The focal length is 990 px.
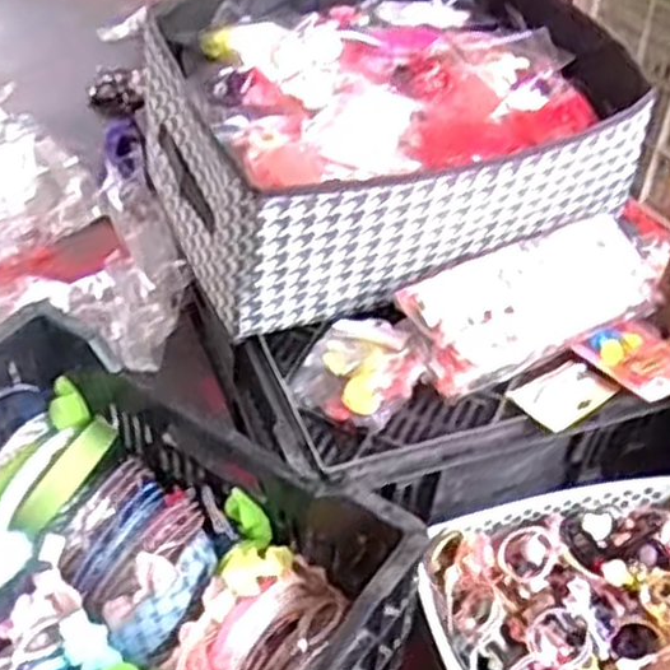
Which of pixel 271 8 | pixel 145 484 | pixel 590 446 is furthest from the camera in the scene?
pixel 271 8

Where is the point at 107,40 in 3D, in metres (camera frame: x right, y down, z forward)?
(-0.383, -0.496, 1.706)

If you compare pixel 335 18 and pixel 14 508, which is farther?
pixel 335 18

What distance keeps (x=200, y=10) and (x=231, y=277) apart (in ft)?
0.995

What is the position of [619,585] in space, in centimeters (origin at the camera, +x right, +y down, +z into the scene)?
(24.3, 21.4, 83.5)

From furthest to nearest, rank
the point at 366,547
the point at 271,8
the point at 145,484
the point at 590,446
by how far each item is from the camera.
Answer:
the point at 271,8 > the point at 590,446 > the point at 145,484 > the point at 366,547

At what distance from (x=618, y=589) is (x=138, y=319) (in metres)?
0.581

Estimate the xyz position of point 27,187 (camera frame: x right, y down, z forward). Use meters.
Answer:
(-0.399, -0.190, 1.304)

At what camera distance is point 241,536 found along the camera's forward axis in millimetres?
806

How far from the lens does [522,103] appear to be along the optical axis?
92.9 cm

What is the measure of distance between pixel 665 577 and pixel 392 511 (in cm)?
29.4

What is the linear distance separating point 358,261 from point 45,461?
0.314 metres

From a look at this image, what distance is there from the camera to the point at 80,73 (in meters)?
1.618

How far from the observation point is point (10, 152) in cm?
133.8

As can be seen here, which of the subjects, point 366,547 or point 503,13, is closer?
point 366,547

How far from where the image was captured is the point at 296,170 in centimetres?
85.0

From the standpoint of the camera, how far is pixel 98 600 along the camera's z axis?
0.778 meters

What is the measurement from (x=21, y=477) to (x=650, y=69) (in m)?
0.972

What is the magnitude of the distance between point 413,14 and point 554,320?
1.202 ft

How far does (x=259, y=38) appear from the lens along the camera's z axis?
3.131ft

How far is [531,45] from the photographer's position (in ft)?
3.334

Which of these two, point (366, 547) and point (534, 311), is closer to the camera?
point (366, 547)

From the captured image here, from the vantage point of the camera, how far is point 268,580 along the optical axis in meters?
0.757
